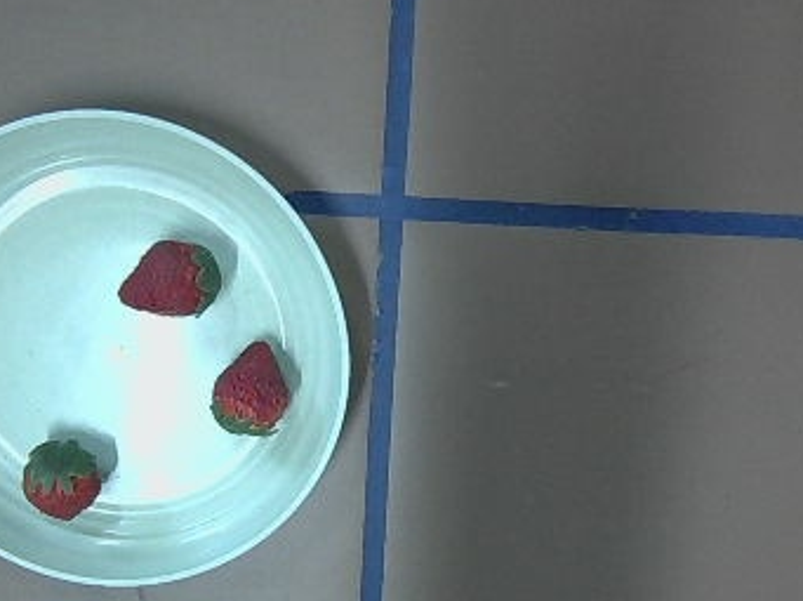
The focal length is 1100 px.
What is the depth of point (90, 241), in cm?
45.5
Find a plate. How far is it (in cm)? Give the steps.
Location: (3, 342)
Edge pixels: (105, 111), (105, 583)
Apparent span = 583 - 111 = 472 px
Actual span: about 19.6 cm
Depth = focal length * actual span / apparent span = 1100 * 19.6 / 472 = 45.7 cm
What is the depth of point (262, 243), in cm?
45.1
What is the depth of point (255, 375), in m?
0.447
